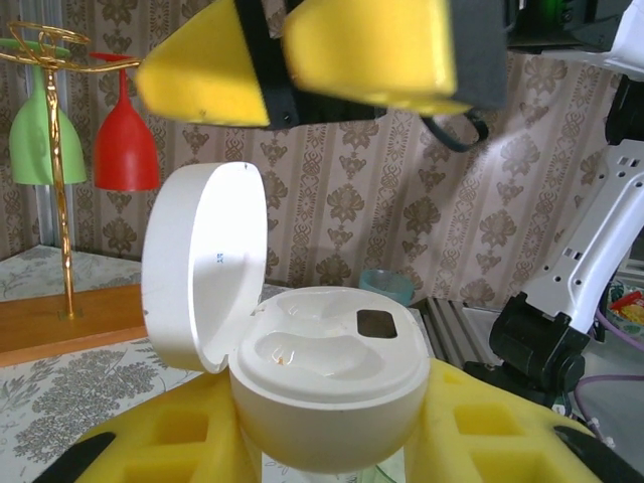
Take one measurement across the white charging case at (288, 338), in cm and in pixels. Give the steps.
Physical size ~ 5.8 cm
Edges: (152, 210), (402, 444)
Size in the image = sqrt((402 - 152)**2 + (444 - 210)**2) = 342 px
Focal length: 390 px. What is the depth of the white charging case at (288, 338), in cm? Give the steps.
Depth = focal length * physical size / size in the image = 390 * 5.8 / 342 = 6.6 cm
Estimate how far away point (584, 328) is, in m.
0.384
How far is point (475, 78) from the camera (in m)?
0.100
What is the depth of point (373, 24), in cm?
8.6
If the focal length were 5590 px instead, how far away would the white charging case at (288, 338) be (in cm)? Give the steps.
Depth = focal length * physical size / size in the image = 5590 * 5.8 / 342 = 94.8 cm
